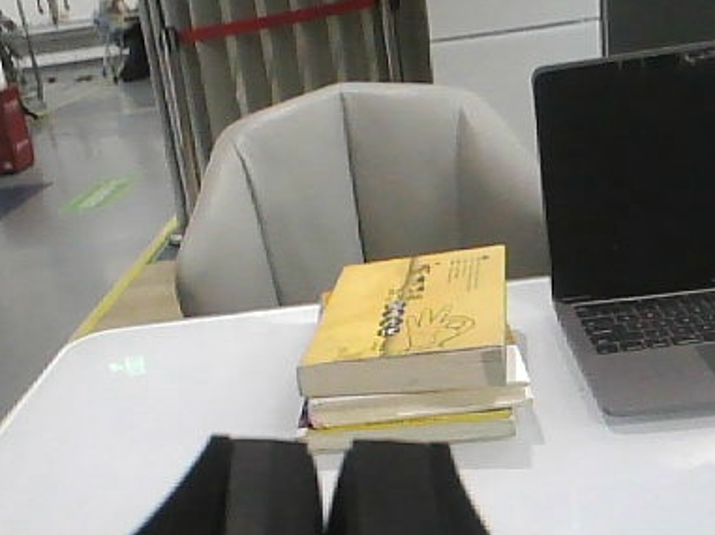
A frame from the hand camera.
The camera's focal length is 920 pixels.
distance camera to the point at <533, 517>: 21 inches
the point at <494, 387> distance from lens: 25 inches
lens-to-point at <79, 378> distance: 33 inches
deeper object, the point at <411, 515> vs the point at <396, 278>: The point at <396, 278>
